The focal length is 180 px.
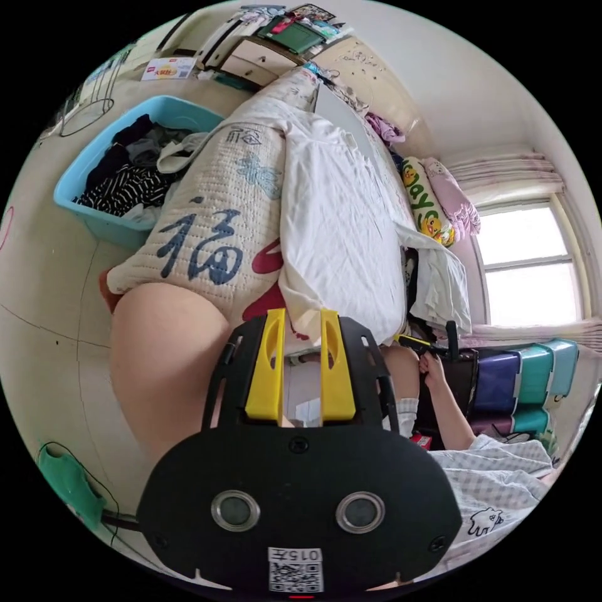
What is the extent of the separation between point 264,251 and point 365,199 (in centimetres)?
43.1

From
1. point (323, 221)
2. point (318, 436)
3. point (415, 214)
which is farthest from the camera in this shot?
point (415, 214)

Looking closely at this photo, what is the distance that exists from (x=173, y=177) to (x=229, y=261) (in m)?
0.478

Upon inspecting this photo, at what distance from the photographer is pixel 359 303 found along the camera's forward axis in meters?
0.352

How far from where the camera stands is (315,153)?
323 mm

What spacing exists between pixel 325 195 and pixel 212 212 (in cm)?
23.0

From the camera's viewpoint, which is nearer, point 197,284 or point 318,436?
point 318,436

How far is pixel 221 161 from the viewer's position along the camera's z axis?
0.195 meters

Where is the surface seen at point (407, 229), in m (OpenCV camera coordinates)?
(0.471, -0.349, 0.664)

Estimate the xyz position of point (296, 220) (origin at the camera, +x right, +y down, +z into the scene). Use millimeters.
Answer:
(-9, -128, 242)

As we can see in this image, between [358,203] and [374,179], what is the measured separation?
0.328 metres

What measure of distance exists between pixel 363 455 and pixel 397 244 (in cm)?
75.3

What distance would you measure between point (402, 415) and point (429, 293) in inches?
19.17

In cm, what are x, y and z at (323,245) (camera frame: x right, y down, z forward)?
(3.4, -10.1, 27.8)

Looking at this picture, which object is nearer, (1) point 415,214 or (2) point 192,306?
(2) point 192,306

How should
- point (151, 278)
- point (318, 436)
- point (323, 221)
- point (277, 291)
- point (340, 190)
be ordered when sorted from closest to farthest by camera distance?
point (318, 436) → point (151, 278) → point (277, 291) → point (323, 221) → point (340, 190)

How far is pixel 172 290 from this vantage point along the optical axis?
14.6 centimetres

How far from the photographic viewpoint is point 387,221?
58.0 centimetres

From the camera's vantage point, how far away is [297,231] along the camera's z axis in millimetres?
239

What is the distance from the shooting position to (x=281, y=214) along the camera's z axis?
244mm

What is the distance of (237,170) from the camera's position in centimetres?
20.3

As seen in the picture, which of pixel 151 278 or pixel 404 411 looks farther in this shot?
pixel 404 411

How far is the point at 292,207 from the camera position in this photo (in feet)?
0.794
